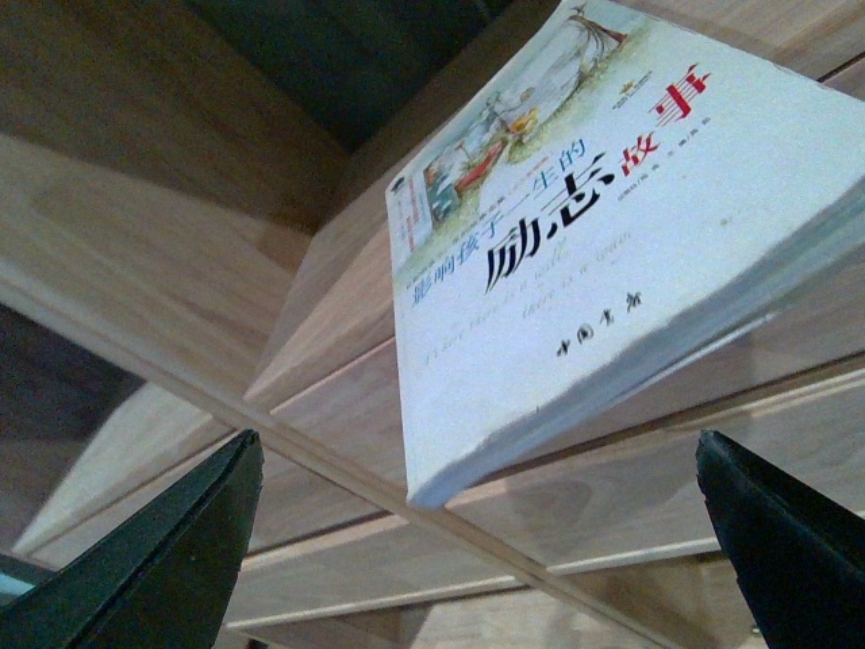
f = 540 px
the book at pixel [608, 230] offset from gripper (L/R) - right: 4.1 cm
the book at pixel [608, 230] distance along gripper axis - 7.0 cm
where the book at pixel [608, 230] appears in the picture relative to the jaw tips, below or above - above
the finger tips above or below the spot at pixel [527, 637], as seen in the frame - above
